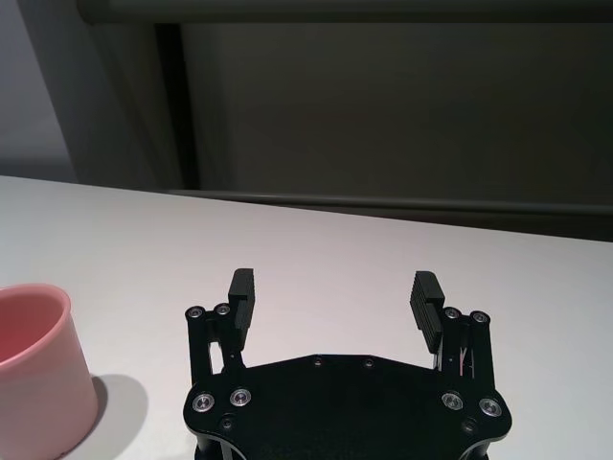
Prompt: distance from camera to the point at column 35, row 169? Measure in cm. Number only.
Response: 62.5

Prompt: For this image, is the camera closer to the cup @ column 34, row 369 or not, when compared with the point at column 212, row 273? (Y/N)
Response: Y.

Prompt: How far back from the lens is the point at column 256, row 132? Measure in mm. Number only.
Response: 918

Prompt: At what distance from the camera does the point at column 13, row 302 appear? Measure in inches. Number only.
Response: 8.4

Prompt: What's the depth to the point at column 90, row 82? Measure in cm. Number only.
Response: 64.1

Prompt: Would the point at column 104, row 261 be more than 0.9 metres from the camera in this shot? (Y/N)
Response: N.

